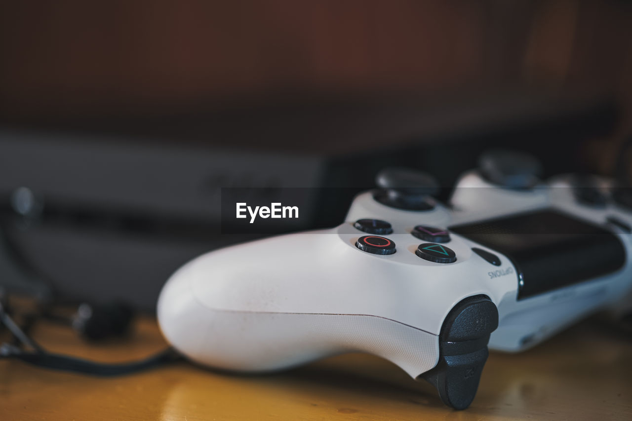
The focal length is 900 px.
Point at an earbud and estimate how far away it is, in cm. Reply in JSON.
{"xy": [101, 320], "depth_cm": 29.6}
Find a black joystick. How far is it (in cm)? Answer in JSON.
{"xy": [406, 189], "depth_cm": 27.5}
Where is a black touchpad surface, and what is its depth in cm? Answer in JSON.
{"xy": [548, 248], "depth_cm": 27.1}
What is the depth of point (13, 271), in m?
0.339
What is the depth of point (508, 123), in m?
0.394
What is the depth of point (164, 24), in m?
0.409
